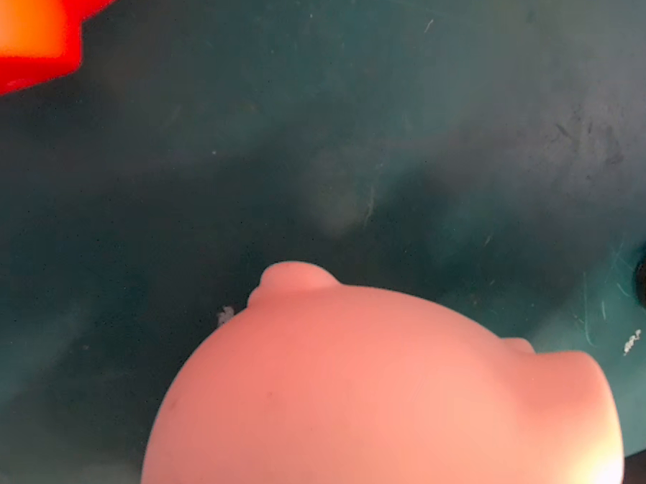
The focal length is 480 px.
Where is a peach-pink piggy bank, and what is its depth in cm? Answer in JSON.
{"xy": [377, 453], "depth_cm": 7.9}
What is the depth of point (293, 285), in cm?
10.5
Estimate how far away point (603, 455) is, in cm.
8.8
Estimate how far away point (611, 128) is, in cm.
19.7
